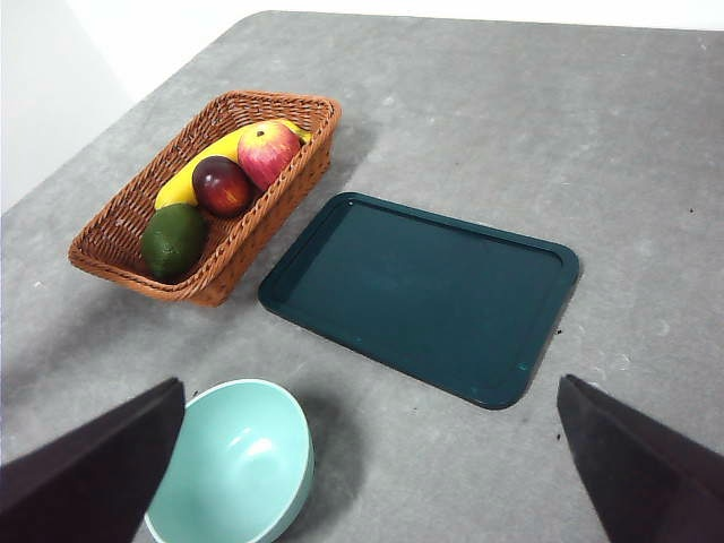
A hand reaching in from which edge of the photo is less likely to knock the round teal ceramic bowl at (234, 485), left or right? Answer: right
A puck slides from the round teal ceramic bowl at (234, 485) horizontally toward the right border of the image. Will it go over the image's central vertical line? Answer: yes
